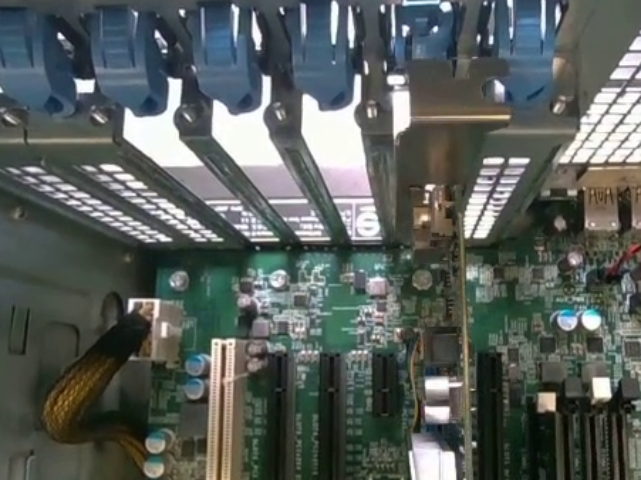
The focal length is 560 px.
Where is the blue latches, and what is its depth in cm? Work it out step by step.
Position in the image: (323, 46)
Edge pixels: (293, 57), (349, 51)
Size in pixels = sqrt((349 - 293)^2 + (57 - 51)^2) = 56 px
True size ≈ 1.1 cm
Distance = focal length * true size / size in pixels = 560 * 1.1 / 56 = 11.0 cm
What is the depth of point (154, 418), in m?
0.22
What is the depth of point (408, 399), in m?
0.22
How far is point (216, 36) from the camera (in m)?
0.11
